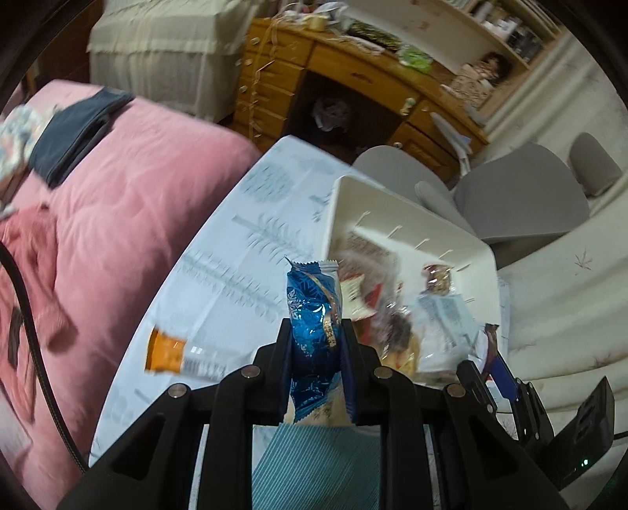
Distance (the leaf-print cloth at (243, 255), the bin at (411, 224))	0.257 m
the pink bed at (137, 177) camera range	0.435 m
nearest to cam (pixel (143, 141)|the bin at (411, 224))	The bin at (411, 224)
